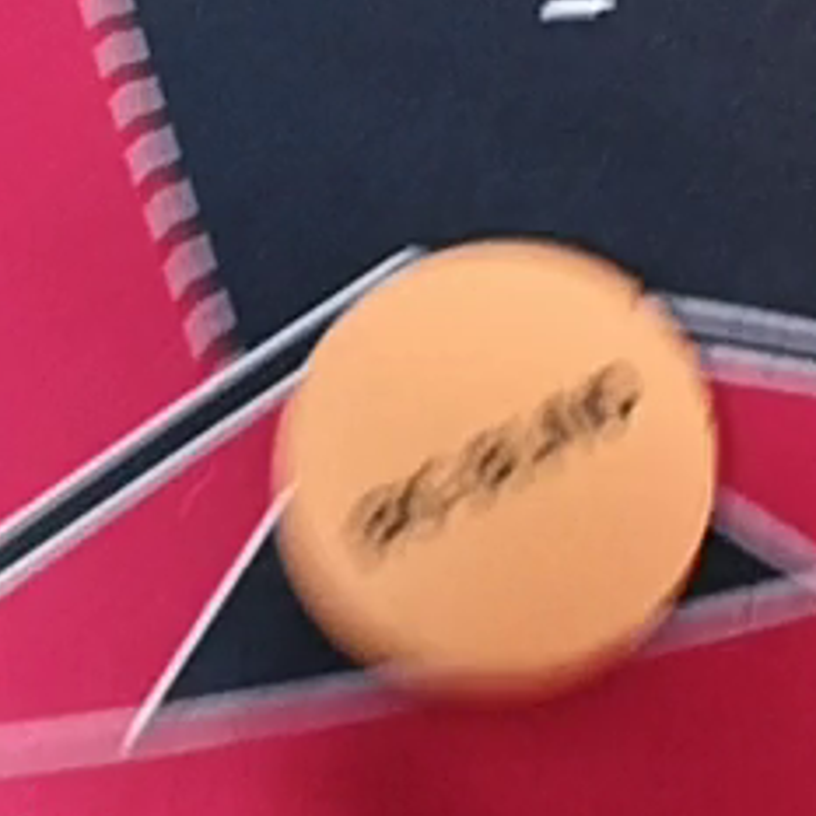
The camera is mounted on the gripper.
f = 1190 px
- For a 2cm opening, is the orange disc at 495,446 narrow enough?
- No
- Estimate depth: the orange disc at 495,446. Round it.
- 13cm
